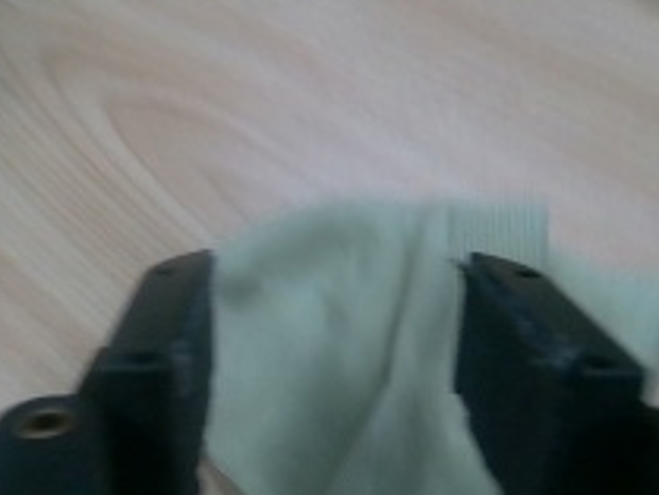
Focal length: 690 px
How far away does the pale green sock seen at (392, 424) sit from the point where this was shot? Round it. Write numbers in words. Thirteen centimetres
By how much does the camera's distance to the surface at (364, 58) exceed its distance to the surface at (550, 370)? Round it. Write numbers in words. Eleven centimetres
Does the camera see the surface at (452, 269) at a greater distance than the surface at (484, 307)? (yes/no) Yes
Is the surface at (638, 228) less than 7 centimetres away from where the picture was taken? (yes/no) No
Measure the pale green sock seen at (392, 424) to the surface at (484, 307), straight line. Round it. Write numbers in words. Five centimetres
